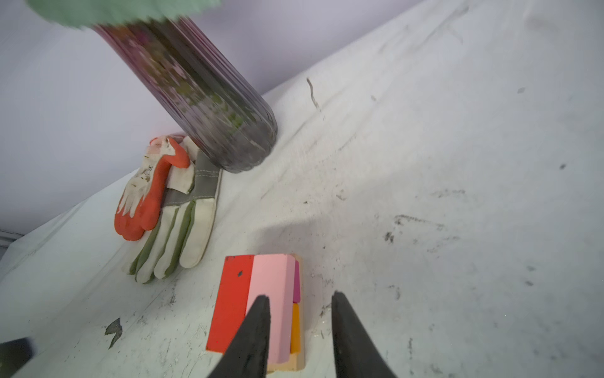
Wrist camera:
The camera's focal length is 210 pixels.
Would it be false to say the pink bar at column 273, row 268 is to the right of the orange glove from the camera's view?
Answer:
No
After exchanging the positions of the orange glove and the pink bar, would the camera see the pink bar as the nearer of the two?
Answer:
No
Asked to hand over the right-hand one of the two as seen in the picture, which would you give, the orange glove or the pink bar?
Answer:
The pink bar
